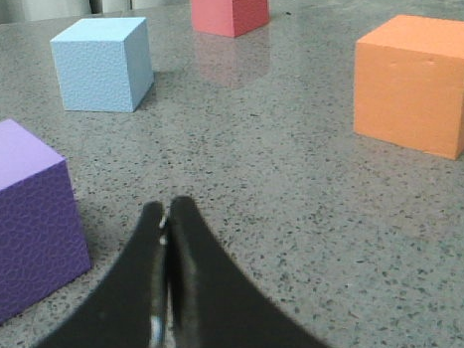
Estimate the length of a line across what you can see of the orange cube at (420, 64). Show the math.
True size ≈ 8.3 cm
Edge pixels: (419, 150), (421, 17)
Size in the image = √((421 - 419)² + (150 - 17)²) = 133 px
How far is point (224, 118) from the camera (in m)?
0.35
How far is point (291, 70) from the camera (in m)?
0.42
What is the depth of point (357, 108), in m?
0.31
